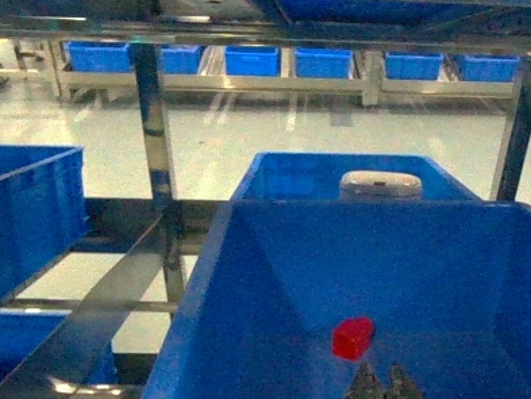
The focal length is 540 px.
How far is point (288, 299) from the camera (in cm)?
65.2
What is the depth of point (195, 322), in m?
0.358
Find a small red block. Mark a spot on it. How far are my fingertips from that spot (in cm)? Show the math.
Where the fingertips would meet: at (375, 375), depth: about 10.1 cm
Small red block: at (354, 340), depth: about 61.7 cm
Forward = object depth - fingertip depth = 61.7 - 10.1 = 51.6 cm
Right of the fingertips: about 2.2 cm
Down from the fingertips: about 7.6 cm
Distance = sqrt(forward^2 + right^2 + down^2) = sqrt(51.6^2 + 2.2^2 + 7.6^2) = 52.2 cm
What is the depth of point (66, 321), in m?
0.604
